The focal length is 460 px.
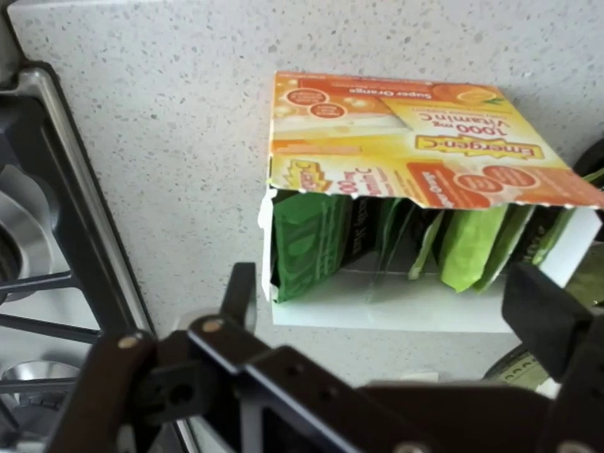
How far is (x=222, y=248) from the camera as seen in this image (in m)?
0.36

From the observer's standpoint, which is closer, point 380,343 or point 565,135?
point 565,135

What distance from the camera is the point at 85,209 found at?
0.31 meters

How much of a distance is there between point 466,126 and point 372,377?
1.058 feet

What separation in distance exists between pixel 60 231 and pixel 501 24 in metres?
0.30

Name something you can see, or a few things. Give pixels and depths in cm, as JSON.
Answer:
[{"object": "countertop", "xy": [174, 158], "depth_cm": 31.2}]

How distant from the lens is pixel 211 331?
4.38 inches

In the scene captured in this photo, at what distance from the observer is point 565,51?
278 mm

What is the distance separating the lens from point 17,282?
1.080 ft

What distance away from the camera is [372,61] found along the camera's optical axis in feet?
0.91

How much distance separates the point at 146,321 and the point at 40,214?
0.408 ft

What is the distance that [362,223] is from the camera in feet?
0.77

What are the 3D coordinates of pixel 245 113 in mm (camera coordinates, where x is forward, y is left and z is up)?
(294, 36, 72)

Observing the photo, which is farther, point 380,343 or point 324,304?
point 380,343

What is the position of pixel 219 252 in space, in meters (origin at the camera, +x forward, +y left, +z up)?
(0.367, 0.066, -0.021)

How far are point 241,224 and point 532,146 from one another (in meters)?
0.20

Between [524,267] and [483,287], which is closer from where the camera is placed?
[524,267]

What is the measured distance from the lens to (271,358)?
0.09 m
